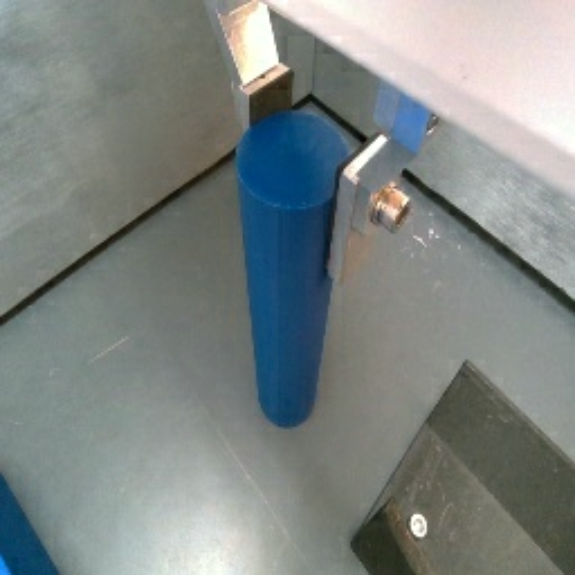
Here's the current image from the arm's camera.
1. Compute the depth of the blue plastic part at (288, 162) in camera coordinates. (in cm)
13.2
